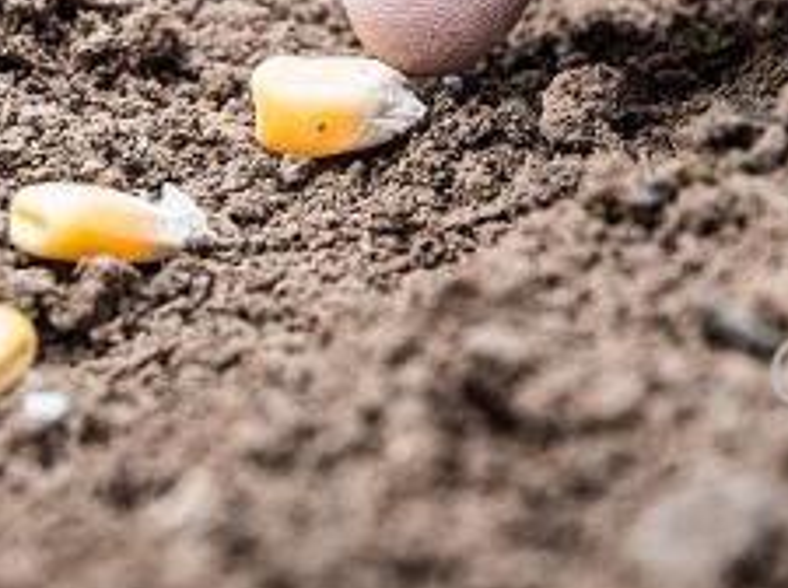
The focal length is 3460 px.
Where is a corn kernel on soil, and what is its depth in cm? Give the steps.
Location: (103, 222)
Opposite edges: (12, 218), (208, 229)
Size in the image = sqrt((208 - 12)^2 + (229 - 218)^2) = 196 px
Actual size: about 1.2 cm
Distance = focal length * actual size / size in the image = 3460 * 1.2 / 196 = 21.2 cm
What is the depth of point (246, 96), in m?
0.23
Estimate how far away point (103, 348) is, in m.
0.20
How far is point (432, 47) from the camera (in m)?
0.22
